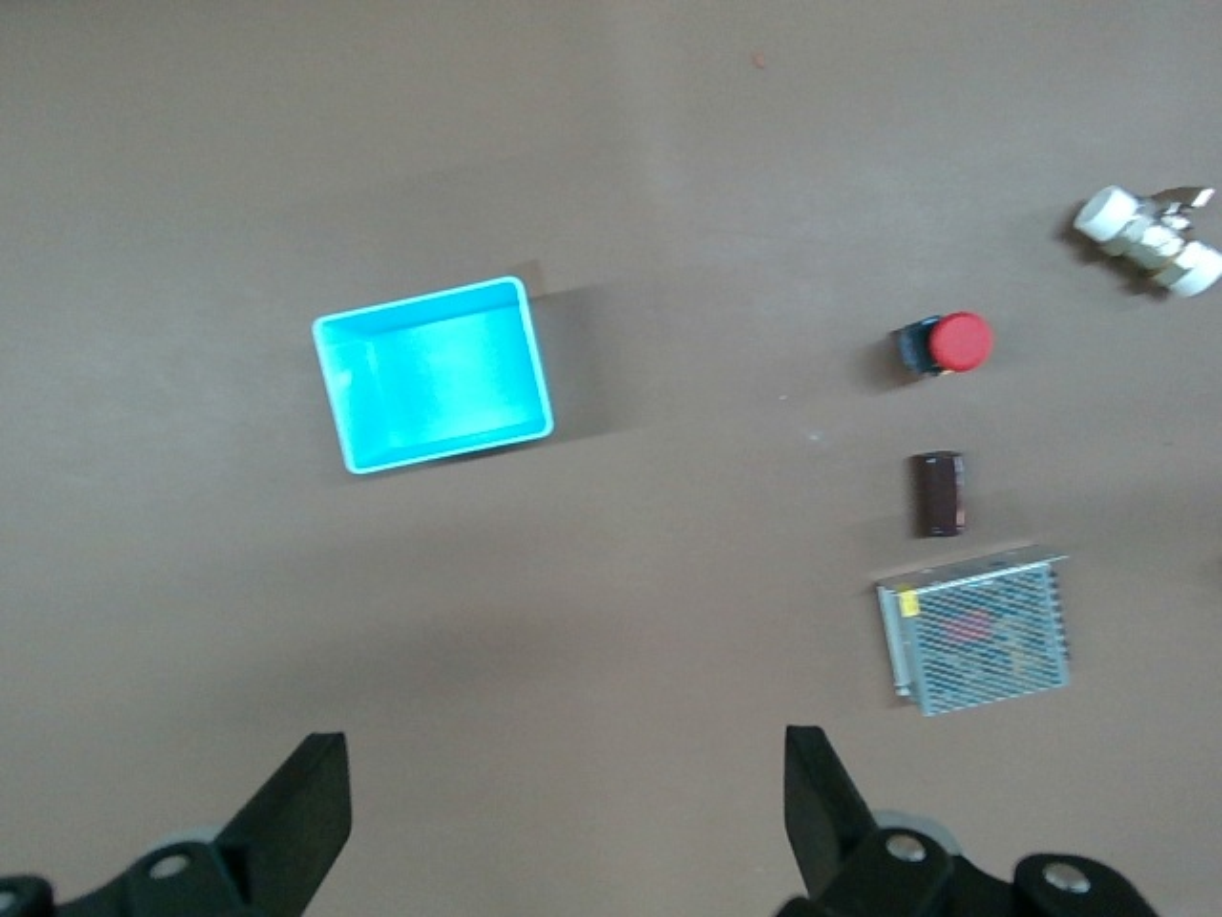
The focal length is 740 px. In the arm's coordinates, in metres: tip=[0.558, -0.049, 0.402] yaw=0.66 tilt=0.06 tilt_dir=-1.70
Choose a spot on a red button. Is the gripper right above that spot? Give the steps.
Red button: pixel (961, 339)
Where the gripper would land: (626, 477)
Gap right in the image ≈ 0.223 m
Gap up in the image ≈ 0.098 m
Image right, in the arm's axes = (cos(yaw), sin(yaw)) = (cos(0.66), sin(0.66)) = (0.790, 0.613)
Image up, in the arm's axes = (-sin(yaw), cos(yaw)) = (-0.613, 0.790)
Move = gap right * image right + gap up * image up = 0.223 * (0.790, 0.613) + 0.098 * (-0.613, 0.790) = (0.116, 0.214) m
New position = tip + move = (0.558, -0.049) + (0.116, 0.214) = (0.674, 0.165) m
Length of the move = sqrt(0.116^2 + 0.214^2) = 0.243 m
Lined up (within 0.02 m)? 0.243 >= 0.02, so no
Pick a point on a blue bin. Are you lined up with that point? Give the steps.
Blue bin: pixel (434, 377)
Where the gripper would land: (626, 477)
Gap right in the image ≈ -0.146 m
Gap up in the image ≈ 0.081 m
Image right, in the arm's axes = (cos(yaw), sin(yaw)) = (cos(0.66), sin(0.66)) = (0.790, 0.613)
Image up, in the arm's axes = (-sin(yaw), cos(yaw)) = (-0.613, 0.790)
Move = gap right * image right + gap up * image up = -0.146 * (0.790, 0.613) + 0.081 * (-0.613, 0.790) = (-0.165, -0.026) m
New position = tip + move = (0.558, -0.049) + (-0.165, -0.026) = (0.393, -0.075) m
Length of the move = sqrt((-0.165)^2 + (-0.026)^2) = 0.167 m
Lined up (within 0.02 m)? 0.167 >= 0.02, so no
